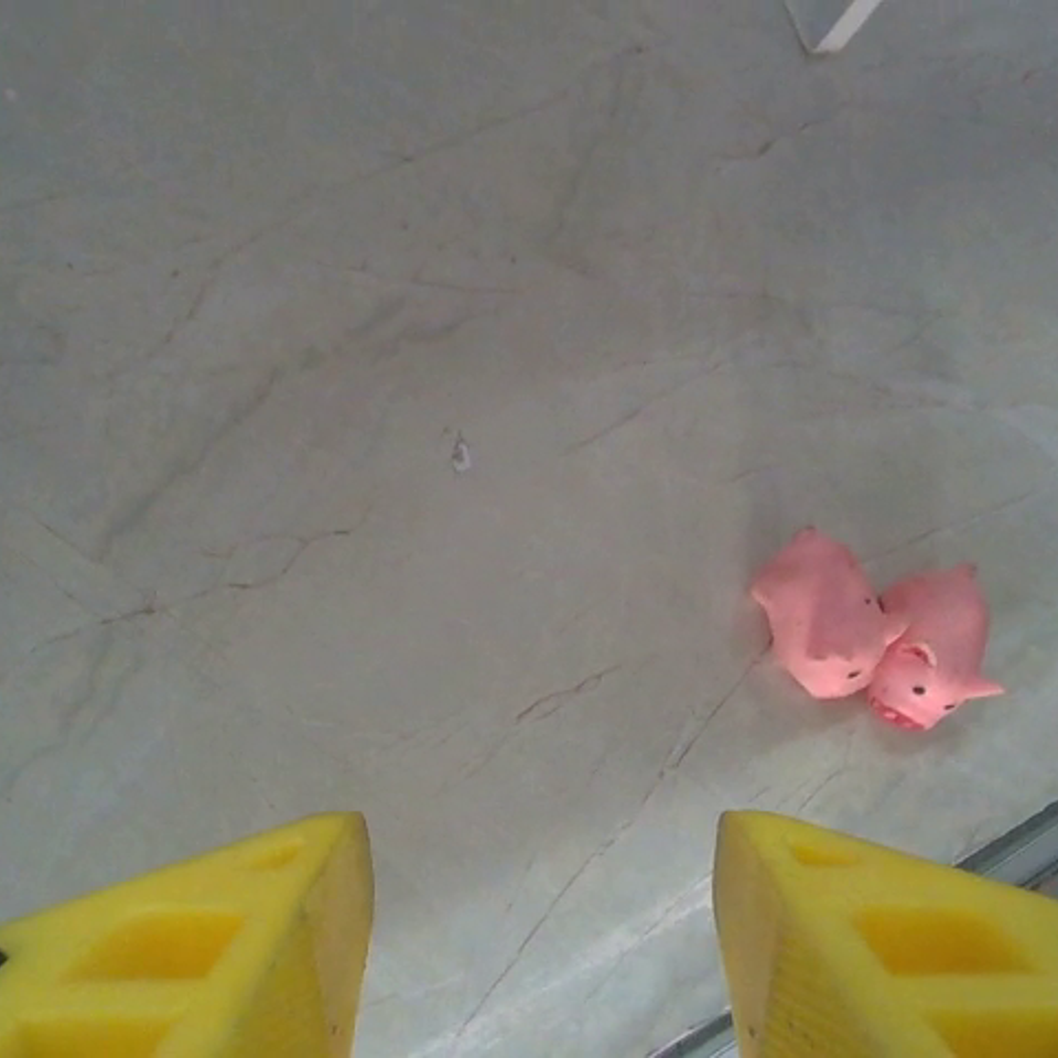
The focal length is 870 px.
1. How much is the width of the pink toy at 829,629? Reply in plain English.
The pink toy at 829,629 has a width of 4.0 centimetres.
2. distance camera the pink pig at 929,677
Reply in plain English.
From the viewpoint of this photo, the pink pig at 929,677 is 24.2 centimetres away.
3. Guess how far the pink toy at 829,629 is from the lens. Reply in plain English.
From where the picture was taken, the pink toy at 829,629 is about 23.4 centimetres away.
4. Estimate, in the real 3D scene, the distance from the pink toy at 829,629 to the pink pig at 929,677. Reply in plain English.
Measured point to point, the pink toy at 829,629 and the pink pig at 929,677 are 3.5 centimetres apart.
